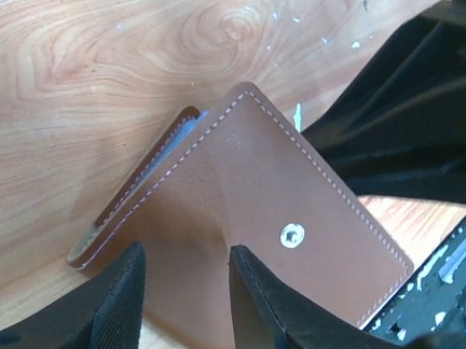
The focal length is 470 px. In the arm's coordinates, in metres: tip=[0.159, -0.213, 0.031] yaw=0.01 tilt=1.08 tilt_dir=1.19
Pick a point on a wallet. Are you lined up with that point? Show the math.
Wallet: at (230, 183)
Going straight down, the gripper lands at: (177, 250)
Offset right in the picture ≈ 0.011 m
Offset up in the picture ≈ 0.022 m
Picture right, in the arm's axes = (cos(yaw), sin(yaw)) = (cos(0.01), sin(0.01)) = (1.000, 0.010)
Picture up, in the arm's axes = (-sin(yaw), cos(yaw)) = (-0.010, 1.000)
Move = offset right · picture right + offset up · picture up = 0.011 · (1.000, 0.010) + 0.022 · (-0.010, 1.000) = (0.011, 0.022) m
Target = tip + move = (0.159, -0.213) + (0.011, 0.022) = (0.170, -0.191) m
Length of the move = √(0.011² + 0.022²) = 0.025 m
Lined up (within 0.02 m)? 0.025 ≥ 0.02, so no
